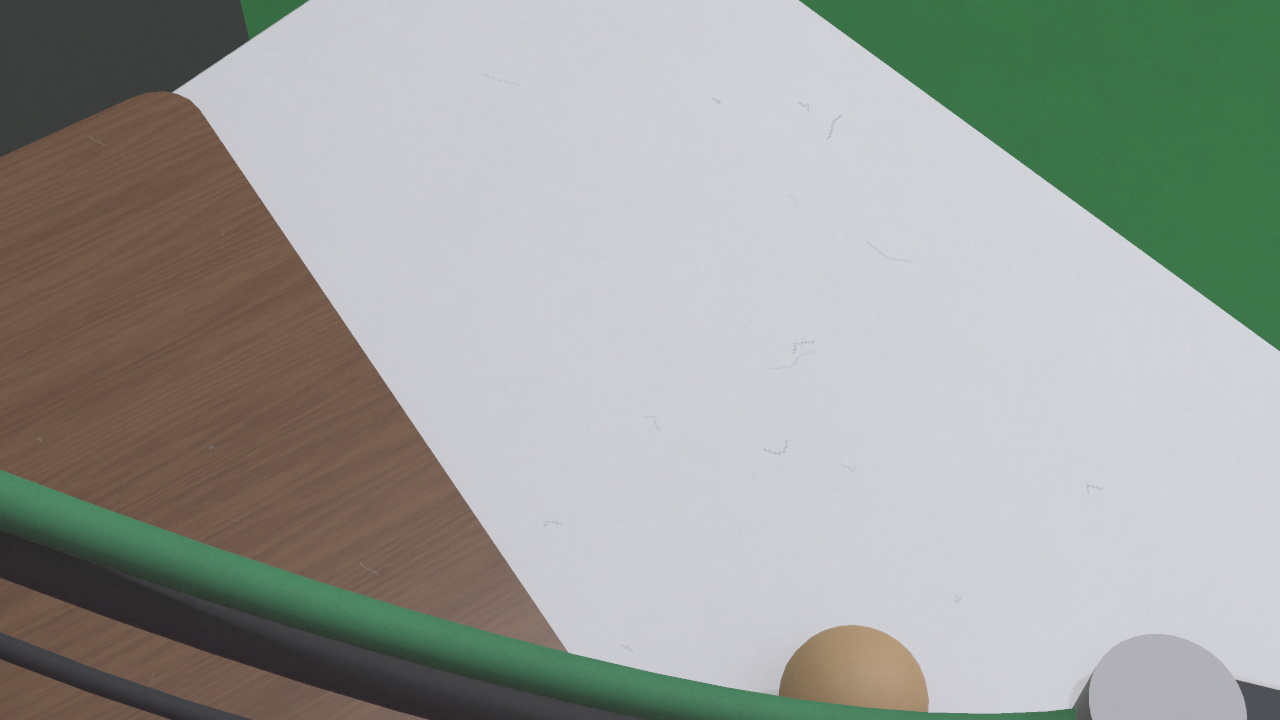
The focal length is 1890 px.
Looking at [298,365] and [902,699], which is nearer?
[902,699]

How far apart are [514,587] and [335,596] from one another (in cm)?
24.2

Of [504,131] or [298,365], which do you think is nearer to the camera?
[298,365]

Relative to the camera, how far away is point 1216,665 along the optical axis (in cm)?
32.2

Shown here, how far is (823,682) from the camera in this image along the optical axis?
0.486 m

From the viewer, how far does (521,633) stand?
0.531 metres

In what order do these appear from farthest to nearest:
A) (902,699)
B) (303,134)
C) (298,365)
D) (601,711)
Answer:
(303,134)
(298,365)
(902,699)
(601,711)

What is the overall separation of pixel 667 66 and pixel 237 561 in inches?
15.07

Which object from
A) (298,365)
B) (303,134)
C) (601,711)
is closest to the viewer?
(601,711)

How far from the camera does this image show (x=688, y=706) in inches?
12.70

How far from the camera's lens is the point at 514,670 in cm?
31.1

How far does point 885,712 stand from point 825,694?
0.508 feet

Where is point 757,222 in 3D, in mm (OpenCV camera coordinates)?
(38, -44, 609)

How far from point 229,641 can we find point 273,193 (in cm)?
32.8

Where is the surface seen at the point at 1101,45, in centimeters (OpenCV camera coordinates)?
(40.2, -27.4, 164.2)

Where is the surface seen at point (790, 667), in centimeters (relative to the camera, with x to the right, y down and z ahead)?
(4.0, 8.1, 49.8)

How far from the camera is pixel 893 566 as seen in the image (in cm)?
54.5

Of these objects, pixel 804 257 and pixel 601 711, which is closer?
pixel 601 711

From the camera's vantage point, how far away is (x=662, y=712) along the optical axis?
322 mm

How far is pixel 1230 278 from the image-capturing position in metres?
1.515

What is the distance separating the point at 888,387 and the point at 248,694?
21.0 cm

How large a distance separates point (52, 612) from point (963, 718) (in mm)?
299

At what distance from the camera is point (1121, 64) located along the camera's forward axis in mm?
1631
